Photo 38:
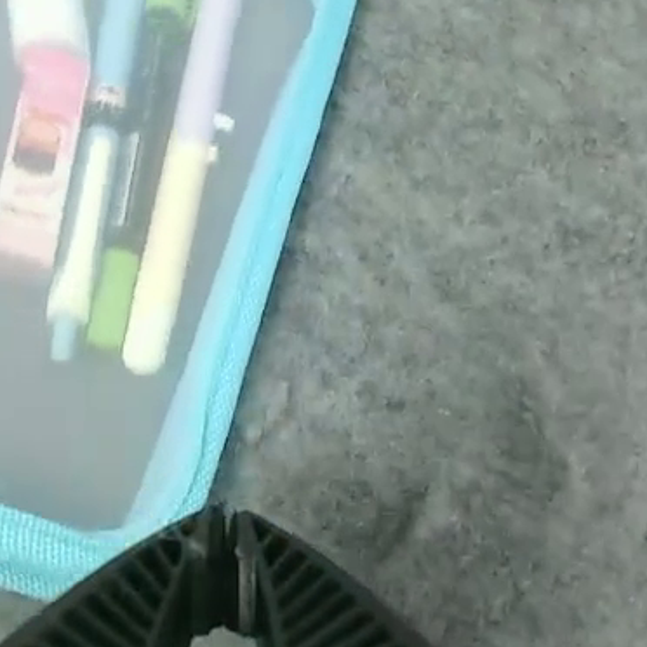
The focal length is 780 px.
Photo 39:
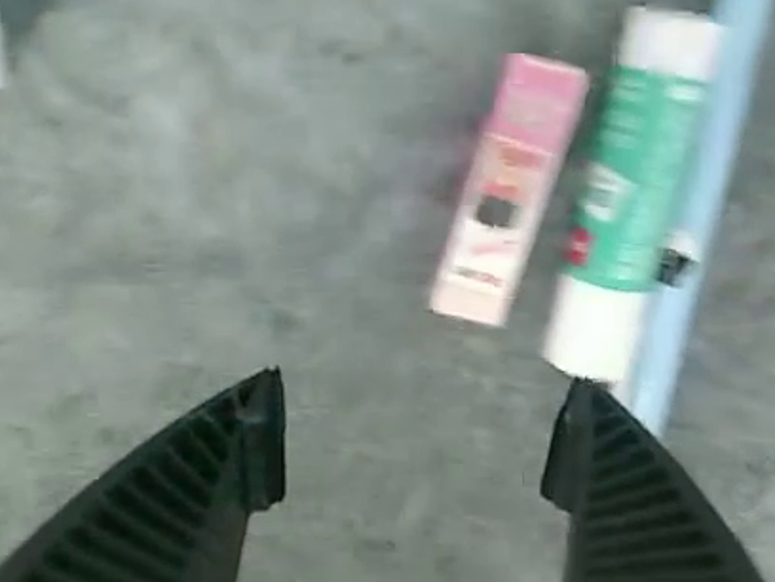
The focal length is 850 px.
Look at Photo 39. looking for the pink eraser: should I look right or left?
Right.

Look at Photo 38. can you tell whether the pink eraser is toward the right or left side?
Left.

